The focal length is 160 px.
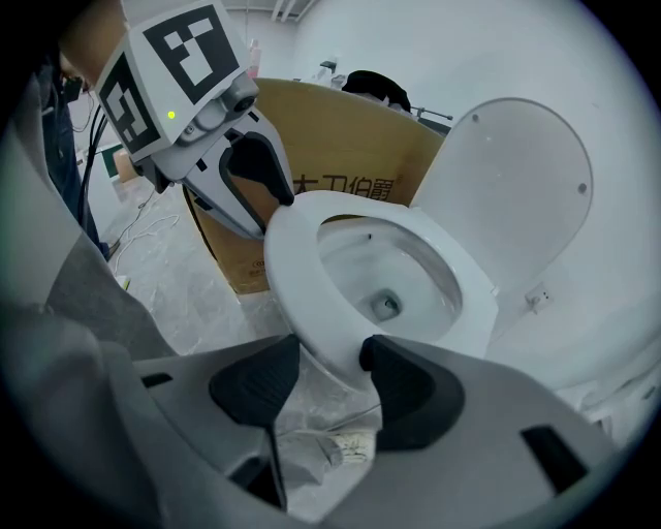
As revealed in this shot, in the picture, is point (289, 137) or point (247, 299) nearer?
point (289, 137)

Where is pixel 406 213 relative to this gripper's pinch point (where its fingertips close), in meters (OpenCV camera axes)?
(0.194, -0.176, 0.270)

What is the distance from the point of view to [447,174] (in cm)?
31.1

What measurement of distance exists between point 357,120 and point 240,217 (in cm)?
34.4

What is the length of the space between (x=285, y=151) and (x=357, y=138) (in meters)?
0.172

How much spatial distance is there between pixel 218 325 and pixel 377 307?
607 mm

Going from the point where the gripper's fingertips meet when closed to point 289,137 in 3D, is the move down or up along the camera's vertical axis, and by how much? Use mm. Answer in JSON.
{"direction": "up", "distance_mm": 302}

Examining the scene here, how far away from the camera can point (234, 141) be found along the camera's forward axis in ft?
0.341

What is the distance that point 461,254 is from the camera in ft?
1.026

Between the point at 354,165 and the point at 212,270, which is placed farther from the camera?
the point at 212,270

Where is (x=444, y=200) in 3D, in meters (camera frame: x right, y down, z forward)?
(0.282, -0.153, 0.338)

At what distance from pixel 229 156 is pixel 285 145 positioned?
231 millimetres

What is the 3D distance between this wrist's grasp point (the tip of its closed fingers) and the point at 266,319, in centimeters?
55.4

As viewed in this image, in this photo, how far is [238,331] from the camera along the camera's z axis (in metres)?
0.514

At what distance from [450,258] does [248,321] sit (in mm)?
692

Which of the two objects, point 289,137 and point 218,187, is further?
point 289,137

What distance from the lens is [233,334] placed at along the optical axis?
0.503 m

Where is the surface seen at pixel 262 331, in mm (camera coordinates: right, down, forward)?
(-273, 269, 535)

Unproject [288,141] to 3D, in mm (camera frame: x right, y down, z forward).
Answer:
(-93, -244, 266)

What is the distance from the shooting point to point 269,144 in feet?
0.423

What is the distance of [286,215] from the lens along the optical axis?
0.558 feet

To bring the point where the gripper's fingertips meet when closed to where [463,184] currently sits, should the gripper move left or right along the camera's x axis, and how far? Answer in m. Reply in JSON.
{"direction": "right", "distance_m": 0.313}

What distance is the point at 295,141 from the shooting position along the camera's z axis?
272mm

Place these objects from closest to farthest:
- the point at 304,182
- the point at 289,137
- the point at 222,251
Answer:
1. the point at 289,137
2. the point at 304,182
3. the point at 222,251

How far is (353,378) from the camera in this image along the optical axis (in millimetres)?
87

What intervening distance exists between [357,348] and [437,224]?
40.5 centimetres

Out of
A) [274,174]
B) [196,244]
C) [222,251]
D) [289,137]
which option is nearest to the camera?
[274,174]
